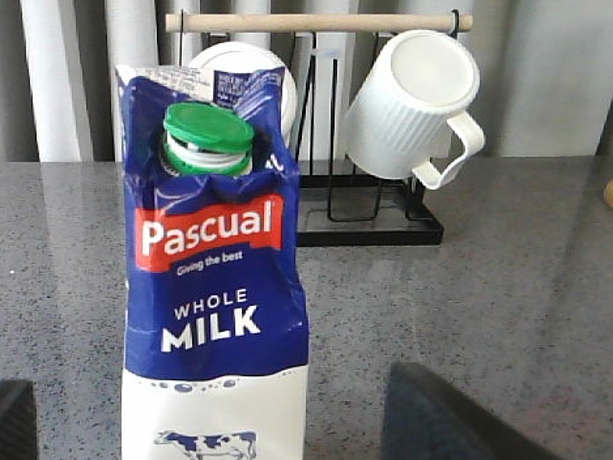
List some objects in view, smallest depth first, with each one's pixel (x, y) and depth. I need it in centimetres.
1. white mug: [421, 82], 47.1 cm
2. black metal mug rack: [343, 205], 61.3 cm

